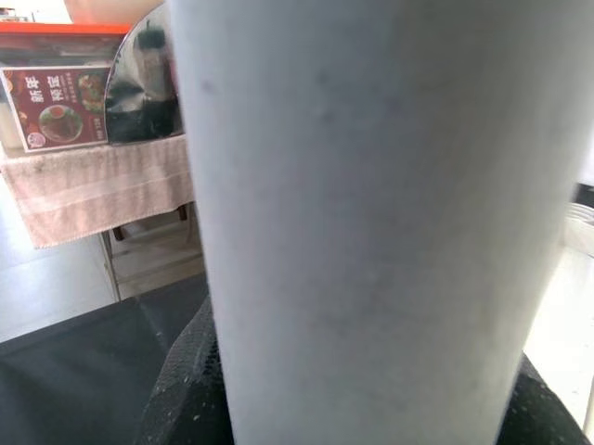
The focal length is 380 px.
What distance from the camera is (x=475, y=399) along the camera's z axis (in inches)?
2.33

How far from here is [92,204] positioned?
64.5 centimetres

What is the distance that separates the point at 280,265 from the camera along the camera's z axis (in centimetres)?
5.0

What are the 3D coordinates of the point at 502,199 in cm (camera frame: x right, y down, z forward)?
(2.5, -0.2, 4.5)

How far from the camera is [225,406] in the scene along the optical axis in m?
0.06

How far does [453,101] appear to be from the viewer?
4.0 centimetres

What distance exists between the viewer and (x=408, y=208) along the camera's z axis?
45 mm

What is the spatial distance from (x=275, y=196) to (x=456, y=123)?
0.073ft

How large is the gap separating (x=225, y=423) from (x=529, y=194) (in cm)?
5.6

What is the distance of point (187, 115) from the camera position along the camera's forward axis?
2.00 inches

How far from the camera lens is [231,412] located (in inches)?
2.40

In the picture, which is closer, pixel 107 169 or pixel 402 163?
pixel 402 163

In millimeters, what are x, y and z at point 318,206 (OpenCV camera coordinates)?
(3, -1, 46)

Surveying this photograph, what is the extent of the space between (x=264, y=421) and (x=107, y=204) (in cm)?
68.9

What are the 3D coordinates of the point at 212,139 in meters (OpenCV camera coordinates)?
(-0.011, -0.010, 0.049)

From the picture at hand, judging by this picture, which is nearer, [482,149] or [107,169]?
[482,149]

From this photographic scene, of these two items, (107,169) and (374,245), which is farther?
(107,169)

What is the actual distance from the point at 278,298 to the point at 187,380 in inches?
0.95

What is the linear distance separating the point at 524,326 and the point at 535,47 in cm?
4.1

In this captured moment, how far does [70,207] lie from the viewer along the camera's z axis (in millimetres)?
625
